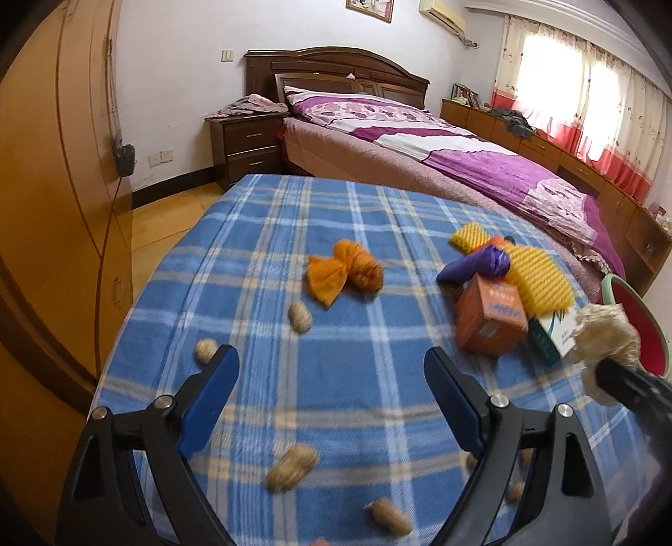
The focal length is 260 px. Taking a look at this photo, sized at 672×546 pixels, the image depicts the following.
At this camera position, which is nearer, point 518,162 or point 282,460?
point 282,460

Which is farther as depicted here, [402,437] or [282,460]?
[402,437]

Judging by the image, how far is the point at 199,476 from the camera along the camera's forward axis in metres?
0.101

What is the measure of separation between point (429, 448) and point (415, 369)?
0.060 m

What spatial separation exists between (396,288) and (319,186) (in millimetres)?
227

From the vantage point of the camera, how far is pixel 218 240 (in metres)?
0.255

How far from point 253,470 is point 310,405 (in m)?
0.056

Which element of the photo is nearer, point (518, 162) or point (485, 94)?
point (518, 162)

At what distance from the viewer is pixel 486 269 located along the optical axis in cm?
18.4

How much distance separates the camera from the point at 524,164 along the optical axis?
4.276 ft

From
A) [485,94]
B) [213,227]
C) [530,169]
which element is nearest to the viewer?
[213,227]

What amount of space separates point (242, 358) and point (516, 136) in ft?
11.086

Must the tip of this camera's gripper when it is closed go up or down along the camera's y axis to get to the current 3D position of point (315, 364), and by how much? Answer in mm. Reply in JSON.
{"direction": "down", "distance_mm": 25}

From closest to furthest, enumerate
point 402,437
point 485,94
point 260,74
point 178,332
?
point 402,437 < point 178,332 < point 260,74 < point 485,94

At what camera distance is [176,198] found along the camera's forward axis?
4.968 feet

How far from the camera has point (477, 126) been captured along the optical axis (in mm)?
2432

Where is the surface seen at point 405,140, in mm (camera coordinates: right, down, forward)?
(332, -623, 1024)

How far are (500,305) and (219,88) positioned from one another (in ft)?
6.352

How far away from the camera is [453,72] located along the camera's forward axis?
2382 mm

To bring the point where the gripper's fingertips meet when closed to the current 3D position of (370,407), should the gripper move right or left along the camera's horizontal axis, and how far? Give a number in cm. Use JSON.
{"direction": "right", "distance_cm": 2.4}

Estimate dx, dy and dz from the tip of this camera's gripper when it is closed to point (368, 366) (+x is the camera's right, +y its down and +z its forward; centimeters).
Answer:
(2.5, 2.7, 4.2)

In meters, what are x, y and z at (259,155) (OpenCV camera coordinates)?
(-0.468, -0.780, 1.466)

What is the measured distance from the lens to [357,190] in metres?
0.385

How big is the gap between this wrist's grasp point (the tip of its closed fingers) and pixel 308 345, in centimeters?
5.5

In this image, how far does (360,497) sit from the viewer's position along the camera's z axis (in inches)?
4.16

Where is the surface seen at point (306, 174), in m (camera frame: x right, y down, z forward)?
(-0.160, -0.624, 1.461)

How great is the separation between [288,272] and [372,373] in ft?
0.388
